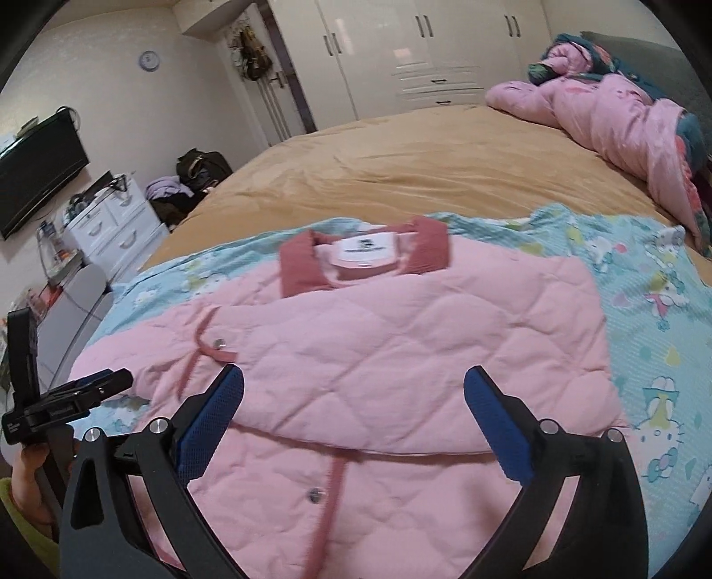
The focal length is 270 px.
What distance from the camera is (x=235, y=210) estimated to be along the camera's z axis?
0.750 m

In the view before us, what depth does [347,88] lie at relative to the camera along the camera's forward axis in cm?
190.5

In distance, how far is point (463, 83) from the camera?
1.691 m

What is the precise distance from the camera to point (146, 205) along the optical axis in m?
1.255

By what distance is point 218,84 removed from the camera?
2.089 meters

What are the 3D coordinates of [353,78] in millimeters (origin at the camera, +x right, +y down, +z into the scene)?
(-8, -1848, 1828)

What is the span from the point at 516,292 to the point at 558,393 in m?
0.102

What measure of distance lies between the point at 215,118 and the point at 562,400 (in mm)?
3194

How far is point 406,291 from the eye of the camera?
0.846 ft

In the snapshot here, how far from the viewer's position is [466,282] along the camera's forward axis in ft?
0.805

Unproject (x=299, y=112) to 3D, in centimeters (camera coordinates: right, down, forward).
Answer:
(-54.7, -178.8, 224.6)

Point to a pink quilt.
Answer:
[623, 116]

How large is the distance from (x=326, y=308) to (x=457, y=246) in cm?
18.2

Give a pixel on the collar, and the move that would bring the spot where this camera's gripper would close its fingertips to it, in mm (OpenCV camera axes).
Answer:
(360, 258), offset (7, -82, 230)

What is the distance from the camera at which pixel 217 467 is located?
0.203 meters

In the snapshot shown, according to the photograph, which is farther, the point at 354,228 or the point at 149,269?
the point at 149,269

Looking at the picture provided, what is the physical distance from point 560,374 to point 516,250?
198 mm

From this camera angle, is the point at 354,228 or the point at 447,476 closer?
the point at 447,476

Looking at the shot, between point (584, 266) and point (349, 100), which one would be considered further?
point (349, 100)
